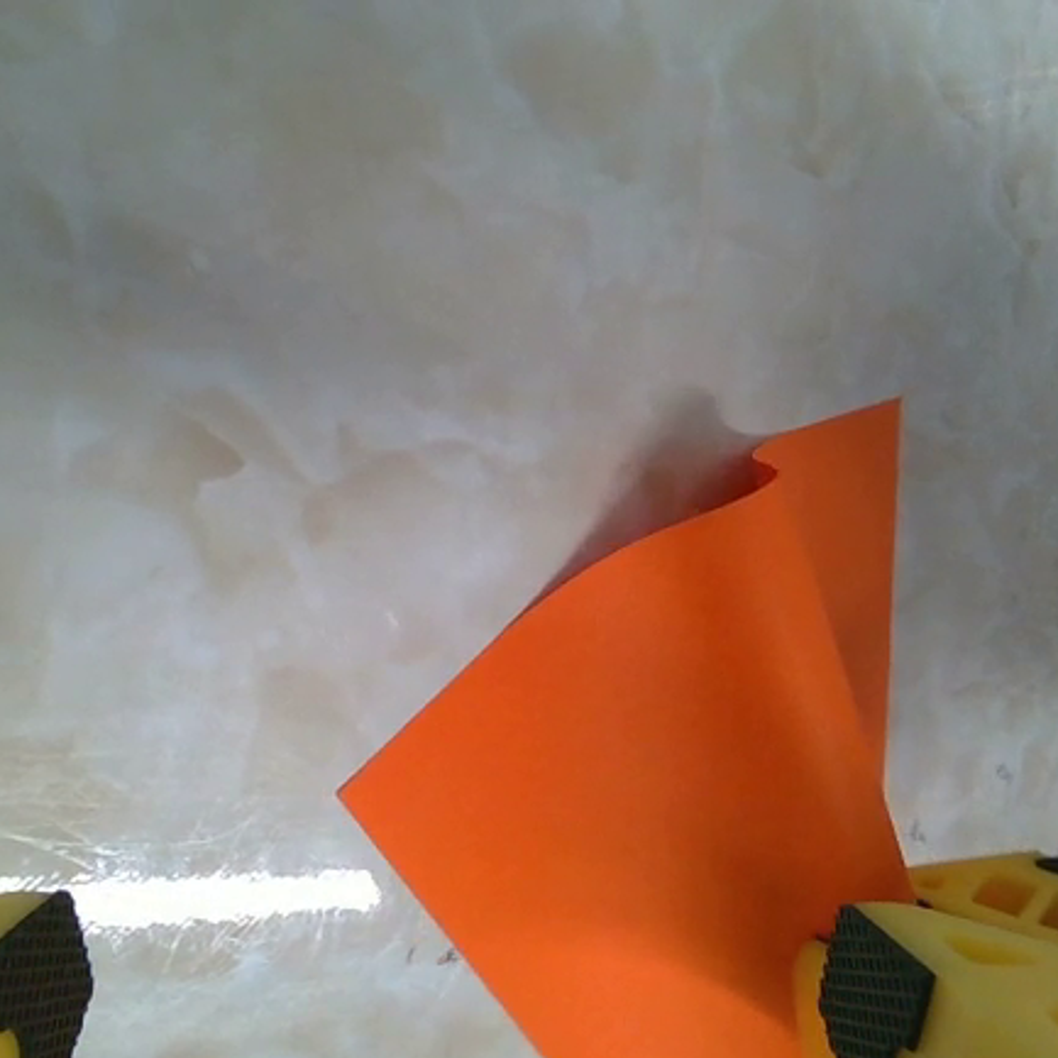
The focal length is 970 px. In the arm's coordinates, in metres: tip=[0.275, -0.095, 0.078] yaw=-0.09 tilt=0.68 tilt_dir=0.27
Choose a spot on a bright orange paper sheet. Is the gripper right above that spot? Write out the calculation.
Bright orange paper sheet: at (629, 812)
Spot straight below the gripper: (186, 737)
Error right in the picture ~ 0.087 m
Error up in the picture ~ -0.033 m
Picture right, in the arm's axes = (cos(yaw), sin(yaw)) = (cos(-0.09), sin(-0.09)) = (0.996, -0.090)
Picture up, in the arm's axes = (-sin(yaw), cos(yaw)) = (0.090, 0.996)
Move = error right * picture right + error up * picture up = 0.087 * (0.996, -0.090) + (-0.033) * (0.090, 0.996) = (0.084, -0.041) m
Target = tip + move = (0.275, -0.095) + (0.084, -0.041) = (0.359, -0.136) m
Distance to move = sqrt(0.084**2 + (-0.041)**2) = 0.093 m
Lined up (within 0.02 m)? 0.093 >= 0.02, so no
